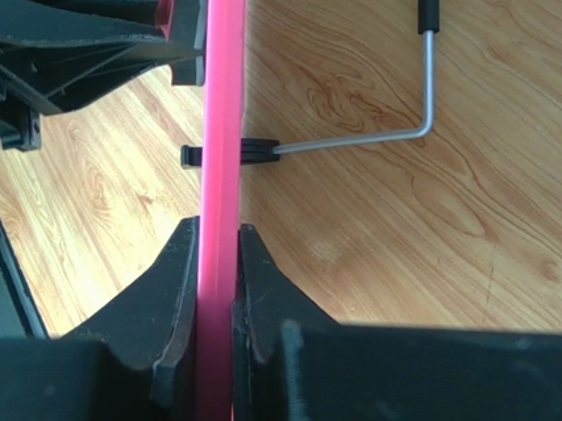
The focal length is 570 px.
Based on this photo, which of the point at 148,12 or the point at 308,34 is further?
the point at 308,34

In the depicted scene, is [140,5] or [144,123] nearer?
[140,5]

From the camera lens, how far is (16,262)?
0.603 meters

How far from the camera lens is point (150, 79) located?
44.4 centimetres

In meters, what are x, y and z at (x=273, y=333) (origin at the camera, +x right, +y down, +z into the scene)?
(-0.001, 0.017, 0.080)

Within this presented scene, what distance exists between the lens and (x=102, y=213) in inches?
19.22

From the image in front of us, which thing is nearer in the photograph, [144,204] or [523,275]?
[523,275]

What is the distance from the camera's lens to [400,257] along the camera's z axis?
0.301 meters

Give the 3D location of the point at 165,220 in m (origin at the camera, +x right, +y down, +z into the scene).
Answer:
(-0.089, 0.007, 0.429)

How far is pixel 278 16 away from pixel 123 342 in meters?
0.313

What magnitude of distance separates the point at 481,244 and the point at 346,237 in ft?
0.241

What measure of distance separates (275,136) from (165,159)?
0.374ft

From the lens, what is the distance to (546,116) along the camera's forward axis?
0.255 meters

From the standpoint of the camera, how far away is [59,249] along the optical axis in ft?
1.766

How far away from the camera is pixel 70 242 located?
20.68 inches

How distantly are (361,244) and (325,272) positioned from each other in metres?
0.029

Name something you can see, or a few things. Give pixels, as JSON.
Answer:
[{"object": "wire stand", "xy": [427, 54]}]

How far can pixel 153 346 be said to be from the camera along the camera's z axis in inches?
2.93
